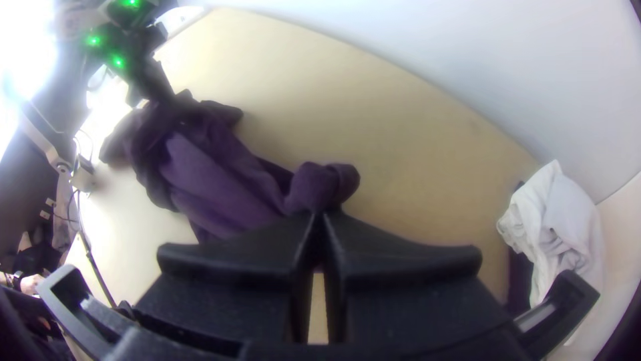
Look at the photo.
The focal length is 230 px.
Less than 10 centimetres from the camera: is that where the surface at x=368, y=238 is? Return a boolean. True
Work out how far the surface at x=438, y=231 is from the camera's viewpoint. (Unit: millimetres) 296
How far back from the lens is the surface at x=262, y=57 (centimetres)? 48.5
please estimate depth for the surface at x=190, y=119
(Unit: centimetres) 31.9
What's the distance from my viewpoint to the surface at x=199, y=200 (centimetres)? 26.3
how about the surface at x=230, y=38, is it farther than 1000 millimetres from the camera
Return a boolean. False
